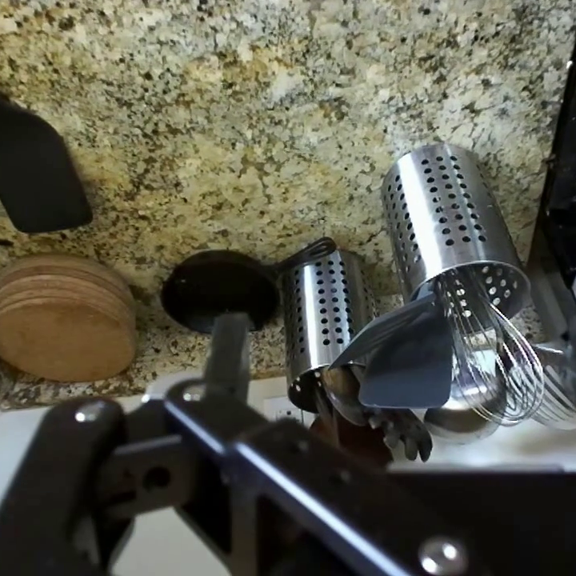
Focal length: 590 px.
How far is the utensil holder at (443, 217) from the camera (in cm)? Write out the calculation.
Physical size ≈ 11.3 cm
Opposite edges: (395, 260), (503, 217)
Size in the image = √((503 - 395)² + (260 - 217)²) = 116 px
Distance = focal length × physical size / size in the image = 590 × 11.3 / 116 = 57.5 cm
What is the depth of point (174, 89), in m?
0.578
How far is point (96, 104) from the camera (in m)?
0.588
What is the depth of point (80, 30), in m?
0.531
